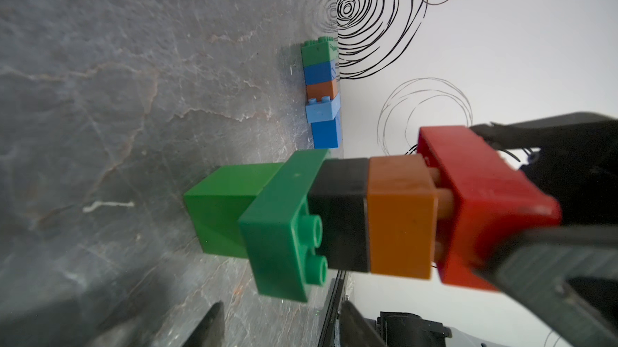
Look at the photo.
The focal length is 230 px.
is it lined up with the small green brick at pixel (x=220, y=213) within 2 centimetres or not no
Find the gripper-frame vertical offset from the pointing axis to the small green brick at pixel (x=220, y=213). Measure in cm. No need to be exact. up 3 centimetres
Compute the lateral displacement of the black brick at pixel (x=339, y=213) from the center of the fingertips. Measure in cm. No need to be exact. right 2 centimetres
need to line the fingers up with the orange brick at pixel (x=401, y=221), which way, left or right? right
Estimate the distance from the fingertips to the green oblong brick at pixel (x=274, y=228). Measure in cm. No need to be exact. 4 centimetres
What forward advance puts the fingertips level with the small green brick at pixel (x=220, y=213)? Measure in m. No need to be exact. 0.02 metres
